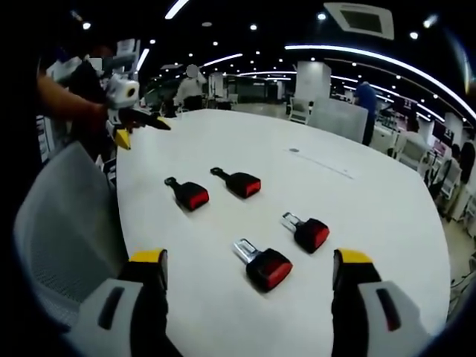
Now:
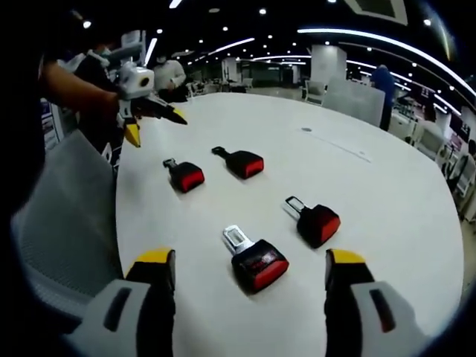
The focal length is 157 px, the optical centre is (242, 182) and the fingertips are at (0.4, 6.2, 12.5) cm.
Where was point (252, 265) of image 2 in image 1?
[264, 269]
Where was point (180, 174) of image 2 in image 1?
[185, 194]
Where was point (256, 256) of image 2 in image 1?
[266, 262]
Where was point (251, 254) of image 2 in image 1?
[262, 260]
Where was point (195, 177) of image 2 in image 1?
[201, 197]
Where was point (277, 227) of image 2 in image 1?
[277, 238]
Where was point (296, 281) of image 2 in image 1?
[298, 281]
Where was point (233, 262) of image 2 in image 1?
[247, 268]
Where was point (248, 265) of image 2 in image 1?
[261, 269]
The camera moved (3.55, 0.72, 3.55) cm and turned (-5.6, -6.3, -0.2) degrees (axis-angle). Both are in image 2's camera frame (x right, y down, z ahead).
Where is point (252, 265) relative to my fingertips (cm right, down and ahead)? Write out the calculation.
Match in image 1: (264, 269)
Lens distortion: too large to triangulate
Depth by eye ≈ 13.6 cm
Right of the camera ≈ 0.9 cm
Down from the camera ≈ 7.9 cm
Offset = (right, down, depth) - fingertips = (0.9, 7.9, 13.6) - (0.4, 6.2, 12.5) = (0.5, 1.7, 1.1) cm
Between the fingers? maybe
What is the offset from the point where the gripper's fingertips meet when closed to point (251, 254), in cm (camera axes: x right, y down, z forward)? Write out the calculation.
Match in image 1: (262, 260)
Lens distortion: too large to triangulate
Depth by eye ≈ 14.5 cm
Right of the camera ≈ 0.8 cm
Down from the camera ≈ 7.2 cm
Offset = (right, down, depth) - fingertips = (0.8, 7.2, 14.5) - (0.4, 6.2, 12.5) = (0.4, 1.0, 2.0) cm
Between the fingers? no
